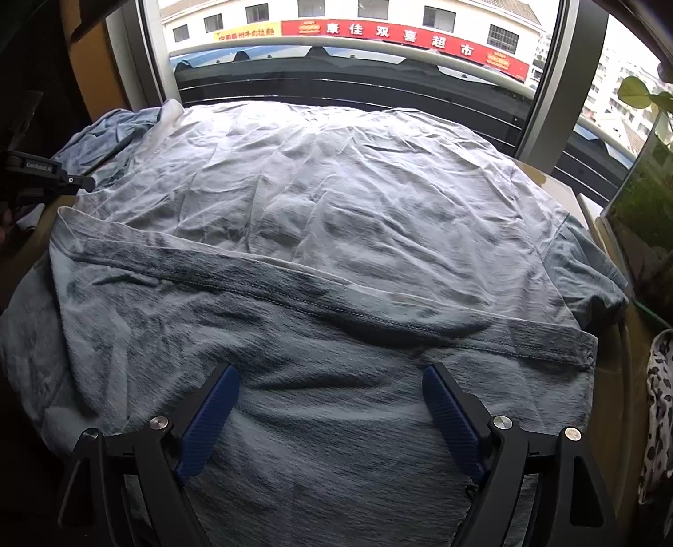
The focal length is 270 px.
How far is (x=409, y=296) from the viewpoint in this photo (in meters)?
0.14

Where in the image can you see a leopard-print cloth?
[663,390]

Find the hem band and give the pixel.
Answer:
[326, 301]

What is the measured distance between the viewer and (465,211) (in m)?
0.18

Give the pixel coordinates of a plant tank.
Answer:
(654, 203)

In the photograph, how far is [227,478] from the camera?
81 millimetres

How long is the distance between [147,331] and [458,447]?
0.15m

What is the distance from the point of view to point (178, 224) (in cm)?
16.9

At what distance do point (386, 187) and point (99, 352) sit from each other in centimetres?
21.6

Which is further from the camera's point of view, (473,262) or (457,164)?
(457,164)

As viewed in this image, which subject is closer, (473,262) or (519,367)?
(519,367)

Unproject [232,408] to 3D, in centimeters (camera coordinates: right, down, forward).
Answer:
(-4.2, 5.4, 9.5)

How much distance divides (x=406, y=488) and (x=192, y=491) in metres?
0.09

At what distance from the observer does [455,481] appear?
0.263ft

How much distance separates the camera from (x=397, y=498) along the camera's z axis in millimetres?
79

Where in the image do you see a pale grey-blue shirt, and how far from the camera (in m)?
(334, 239), 0.158 m

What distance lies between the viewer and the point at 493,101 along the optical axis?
1.338 feet

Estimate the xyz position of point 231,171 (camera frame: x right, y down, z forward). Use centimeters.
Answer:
(-8.4, -8.4, 19.9)

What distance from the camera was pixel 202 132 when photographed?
0.26 m

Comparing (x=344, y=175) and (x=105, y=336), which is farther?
(x=344, y=175)

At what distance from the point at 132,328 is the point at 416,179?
0.710ft
